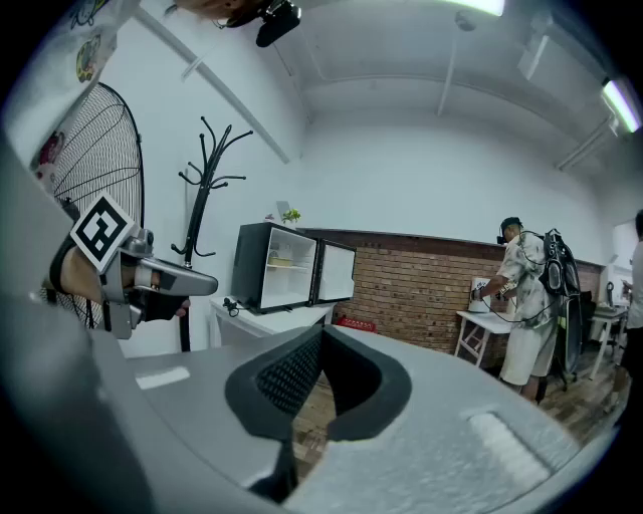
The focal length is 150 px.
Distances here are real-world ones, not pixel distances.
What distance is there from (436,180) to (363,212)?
819 mm

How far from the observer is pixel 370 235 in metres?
1.485

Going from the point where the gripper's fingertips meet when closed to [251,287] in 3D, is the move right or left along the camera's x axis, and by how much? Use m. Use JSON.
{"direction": "left", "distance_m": 0.358}

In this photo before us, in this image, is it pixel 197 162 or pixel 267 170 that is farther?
pixel 267 170

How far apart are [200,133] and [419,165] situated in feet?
6.036

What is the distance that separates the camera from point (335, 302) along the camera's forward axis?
1127 mm

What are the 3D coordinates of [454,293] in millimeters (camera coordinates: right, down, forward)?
(1269, 403, 1149)

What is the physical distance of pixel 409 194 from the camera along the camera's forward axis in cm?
127.2

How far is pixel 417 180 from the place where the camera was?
49.40 inches

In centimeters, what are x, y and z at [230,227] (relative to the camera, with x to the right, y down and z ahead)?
(-64.8, -17.3, 97.7)

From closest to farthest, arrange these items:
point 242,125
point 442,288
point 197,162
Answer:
point 197,162, point 242,125, point 442,288

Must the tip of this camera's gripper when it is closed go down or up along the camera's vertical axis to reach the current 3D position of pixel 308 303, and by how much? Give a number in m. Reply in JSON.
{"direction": "down", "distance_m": 0.303}

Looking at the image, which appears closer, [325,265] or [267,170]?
[325,265]

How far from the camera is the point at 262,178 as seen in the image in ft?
3.987

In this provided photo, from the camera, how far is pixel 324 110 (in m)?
1.726

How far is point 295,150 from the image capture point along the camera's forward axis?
5.158 ft

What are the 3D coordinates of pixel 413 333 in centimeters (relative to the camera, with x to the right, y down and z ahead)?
(88.4, 79.5, 122.8)

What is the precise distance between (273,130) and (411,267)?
1.849 m

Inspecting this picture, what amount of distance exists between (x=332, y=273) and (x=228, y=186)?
38.12 inches

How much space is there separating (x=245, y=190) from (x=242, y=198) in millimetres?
73

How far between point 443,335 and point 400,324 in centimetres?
46.7

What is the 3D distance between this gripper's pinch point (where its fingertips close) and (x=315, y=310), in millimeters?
919

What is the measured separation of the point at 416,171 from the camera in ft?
4.143

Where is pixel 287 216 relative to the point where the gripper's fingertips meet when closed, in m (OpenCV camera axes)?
(-0.206, -0.275, 0.819)

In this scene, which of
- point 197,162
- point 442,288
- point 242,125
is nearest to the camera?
point 197,162

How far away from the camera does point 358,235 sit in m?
1.526
